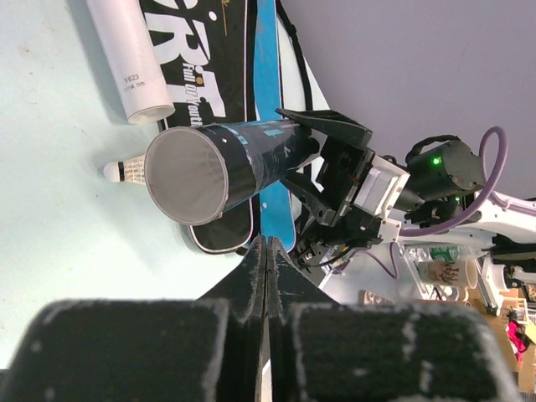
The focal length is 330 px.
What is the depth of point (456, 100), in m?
0.714
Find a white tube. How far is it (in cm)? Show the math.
Position in the image: (118, 18)
Edges: (109, 65), (153, 50)
Apparent size = √((153 − 109)² + (65 − 50)²) = 46 px
True size ≈ 6.3 cm
Depth = focal length × true size / apparent size = 330 × 6.3 / 46 = 45.2 cm
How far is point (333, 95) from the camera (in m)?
0.864
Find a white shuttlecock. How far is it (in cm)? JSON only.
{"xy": [129, 171], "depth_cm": 42.8}
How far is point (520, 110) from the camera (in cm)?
66.0
